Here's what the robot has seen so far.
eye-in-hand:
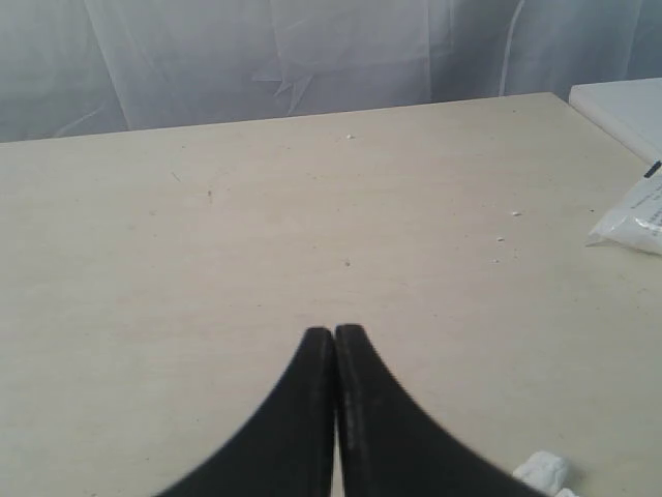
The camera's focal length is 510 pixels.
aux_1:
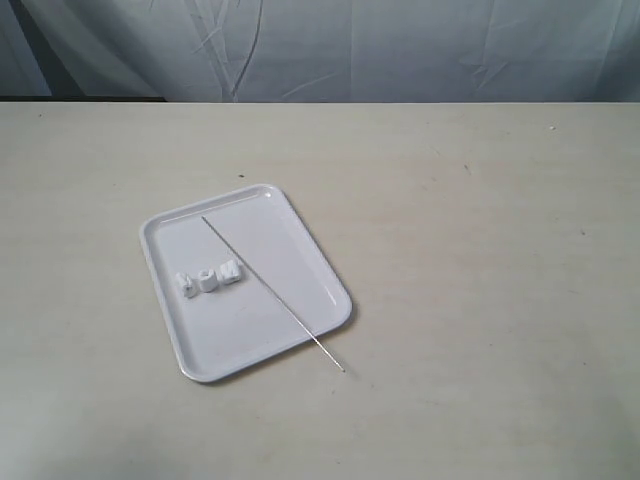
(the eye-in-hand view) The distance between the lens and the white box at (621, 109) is 0.592 metres.
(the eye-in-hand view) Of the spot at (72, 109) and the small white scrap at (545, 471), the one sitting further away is the spot at (72, 109).
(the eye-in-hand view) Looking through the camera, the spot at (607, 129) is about 0.583 metres away.
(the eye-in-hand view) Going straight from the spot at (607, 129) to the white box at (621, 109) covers 0.034 metres.
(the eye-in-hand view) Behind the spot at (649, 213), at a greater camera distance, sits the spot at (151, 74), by 0.343 metres.
